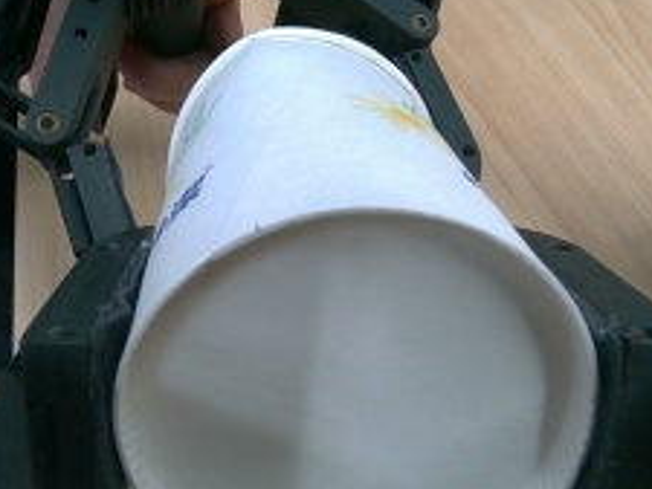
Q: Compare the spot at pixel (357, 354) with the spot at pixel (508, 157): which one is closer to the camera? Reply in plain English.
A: For the spot at pixel (357, 354) versus the spot at pixel (508, 157), closer to the camera is the spot at pixel (357, 354).
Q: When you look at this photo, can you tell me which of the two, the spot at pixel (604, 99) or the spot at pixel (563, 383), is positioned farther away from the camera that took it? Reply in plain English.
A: As for the spot at pixel (604, 99) and the spot at pixel (563, 383), the farther away is the spot at pixel (604, 99).
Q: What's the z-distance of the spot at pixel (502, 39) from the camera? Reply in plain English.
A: The z-distance from the camera to the spot at pixel (502, 39) is 34.5 cm.
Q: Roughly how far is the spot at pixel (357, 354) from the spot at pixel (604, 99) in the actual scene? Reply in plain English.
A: The 3D distance between the spot at pixel (357, 354) and the spot at pixel (604, 99) comes to 28.2 cm.
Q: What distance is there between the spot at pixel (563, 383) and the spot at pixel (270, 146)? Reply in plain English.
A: The real-world distance between the spot at pixel (563, 383) and the spot at pixel (270, 146) is approximately 4.5 cm.
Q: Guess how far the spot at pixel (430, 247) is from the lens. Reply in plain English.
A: The spot at pixel (430, 247) lies at roughly 7.0 cm from the camera.
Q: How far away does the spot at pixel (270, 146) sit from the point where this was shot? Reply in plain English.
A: The distance from the camera to the spot at pixel (270, 146) is 7.9 cm.
